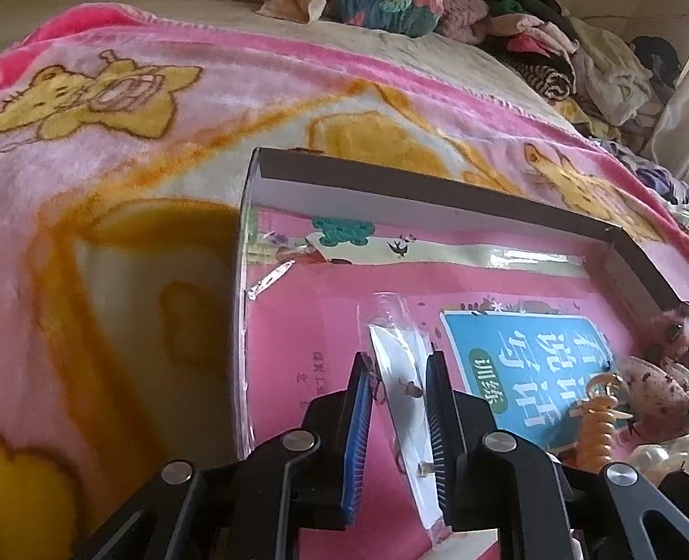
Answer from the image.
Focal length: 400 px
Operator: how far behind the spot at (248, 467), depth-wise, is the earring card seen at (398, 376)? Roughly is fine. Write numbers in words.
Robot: forty-six millimetres
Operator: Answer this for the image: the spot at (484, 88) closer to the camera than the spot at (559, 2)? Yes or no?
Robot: yes
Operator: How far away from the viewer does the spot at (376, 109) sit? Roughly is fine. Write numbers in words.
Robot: three hundred ninety-two millimetres
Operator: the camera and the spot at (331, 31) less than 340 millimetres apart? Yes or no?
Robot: no
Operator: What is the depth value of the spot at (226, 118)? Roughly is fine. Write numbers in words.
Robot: two hundred ninety-two millimetres
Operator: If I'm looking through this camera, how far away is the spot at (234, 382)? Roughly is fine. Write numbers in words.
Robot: one hundred five millimetres
